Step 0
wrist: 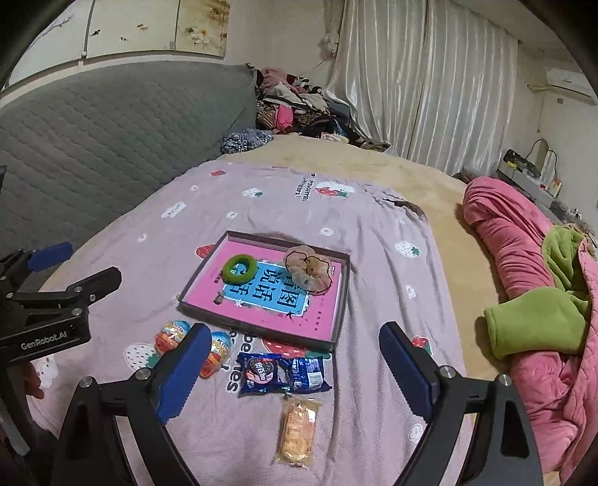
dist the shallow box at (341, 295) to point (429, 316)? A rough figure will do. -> 8 inches
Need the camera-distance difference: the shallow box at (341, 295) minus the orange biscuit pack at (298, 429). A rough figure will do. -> 9 inches
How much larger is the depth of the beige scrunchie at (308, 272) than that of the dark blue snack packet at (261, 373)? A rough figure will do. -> 7 inches
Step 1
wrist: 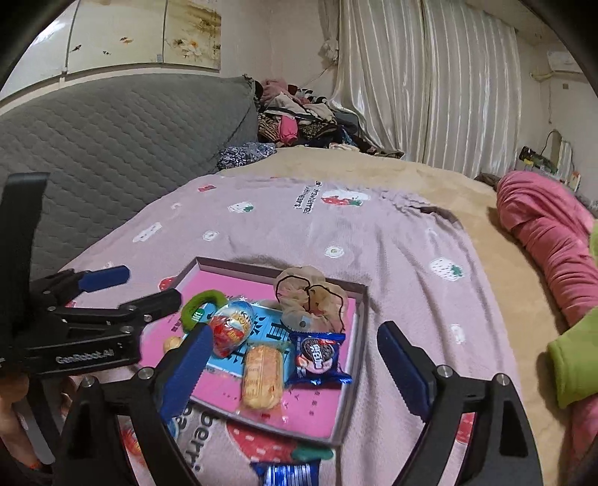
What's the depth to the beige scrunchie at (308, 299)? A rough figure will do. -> 12 inches
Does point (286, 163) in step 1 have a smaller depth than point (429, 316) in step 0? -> no
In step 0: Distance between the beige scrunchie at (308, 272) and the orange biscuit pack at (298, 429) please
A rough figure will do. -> 12 inches
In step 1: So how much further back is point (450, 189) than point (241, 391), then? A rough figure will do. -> 23 inches
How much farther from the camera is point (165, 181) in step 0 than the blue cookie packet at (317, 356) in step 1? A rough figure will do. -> 24 inches
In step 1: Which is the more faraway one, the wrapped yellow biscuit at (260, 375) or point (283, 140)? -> point (283, 140)
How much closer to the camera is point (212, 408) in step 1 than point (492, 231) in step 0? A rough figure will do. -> 16 inches
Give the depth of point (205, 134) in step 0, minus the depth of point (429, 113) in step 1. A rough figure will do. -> -26 inches
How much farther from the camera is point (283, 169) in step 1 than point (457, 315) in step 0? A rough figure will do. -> 22 inches
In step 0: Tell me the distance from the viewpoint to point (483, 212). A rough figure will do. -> 25 inches
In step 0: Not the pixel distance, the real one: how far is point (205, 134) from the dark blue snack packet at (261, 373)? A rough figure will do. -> 47 inches
